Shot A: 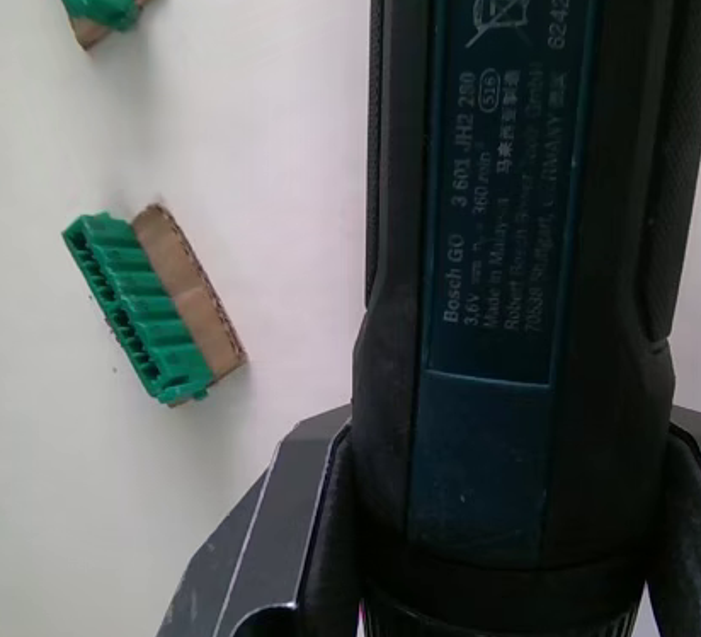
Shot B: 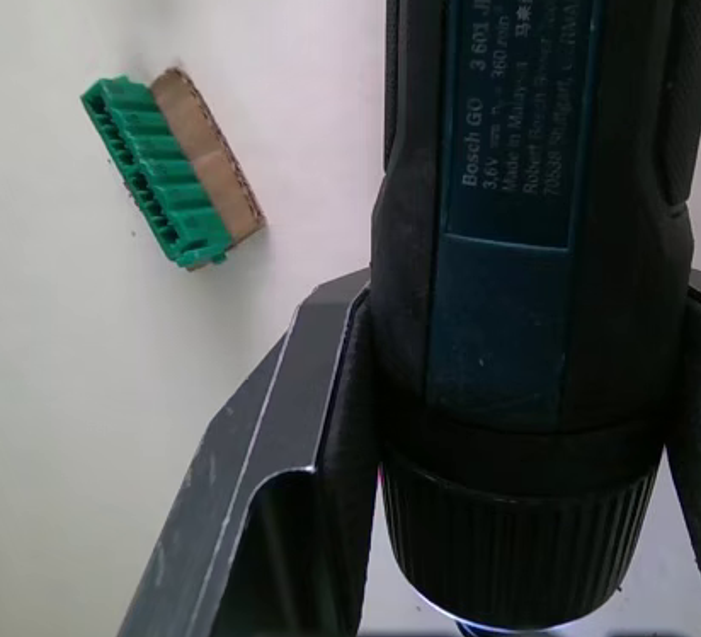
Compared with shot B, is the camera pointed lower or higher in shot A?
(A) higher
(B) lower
A
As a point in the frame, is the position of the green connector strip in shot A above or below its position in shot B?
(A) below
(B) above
A
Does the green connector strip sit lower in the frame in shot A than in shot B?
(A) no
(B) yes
B
